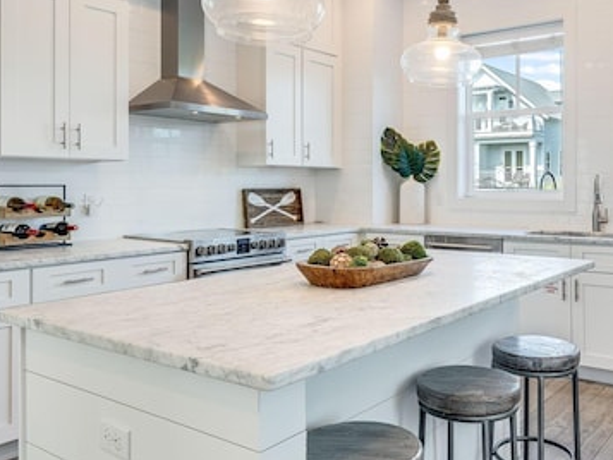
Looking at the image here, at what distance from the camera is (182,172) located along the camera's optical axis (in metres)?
4.63

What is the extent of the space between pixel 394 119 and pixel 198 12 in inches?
74.1

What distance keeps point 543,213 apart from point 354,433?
138 inches

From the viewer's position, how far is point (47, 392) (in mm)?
1811

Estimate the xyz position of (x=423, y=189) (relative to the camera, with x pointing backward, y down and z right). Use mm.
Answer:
(-5204, -340, 986)

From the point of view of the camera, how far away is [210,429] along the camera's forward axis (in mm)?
1366

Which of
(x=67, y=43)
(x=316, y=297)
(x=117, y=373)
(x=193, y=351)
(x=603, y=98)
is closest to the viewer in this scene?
(x=193, y=351)

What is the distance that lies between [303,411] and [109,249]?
2442 mm

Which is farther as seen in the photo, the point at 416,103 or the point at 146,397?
the point at 416,103

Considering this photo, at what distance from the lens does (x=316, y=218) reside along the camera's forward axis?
18.4 feet

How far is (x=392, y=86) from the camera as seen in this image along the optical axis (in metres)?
5.38

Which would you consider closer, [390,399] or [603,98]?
[390,399]

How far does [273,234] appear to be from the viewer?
4.35 meters

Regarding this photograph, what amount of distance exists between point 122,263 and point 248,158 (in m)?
1.68

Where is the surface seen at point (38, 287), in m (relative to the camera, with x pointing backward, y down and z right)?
(-3.15, 0.27, -1.24)

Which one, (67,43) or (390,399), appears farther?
(67,43)

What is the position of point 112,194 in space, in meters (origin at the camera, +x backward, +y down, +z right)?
(-4.21, -0.23, -1.22)

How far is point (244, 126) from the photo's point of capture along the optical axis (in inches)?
194

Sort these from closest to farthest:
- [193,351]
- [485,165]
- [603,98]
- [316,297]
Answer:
[193,351] < [316,297] < [603,98] < [485,165]

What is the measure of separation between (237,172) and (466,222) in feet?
6.21

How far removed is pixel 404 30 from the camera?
5.43 metres

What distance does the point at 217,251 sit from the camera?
12.8 feet

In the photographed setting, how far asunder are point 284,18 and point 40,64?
75.0 inches
